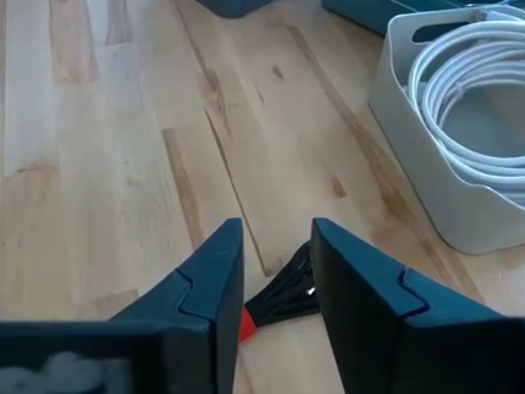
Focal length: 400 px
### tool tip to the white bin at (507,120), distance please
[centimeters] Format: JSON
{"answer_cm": 35.6}

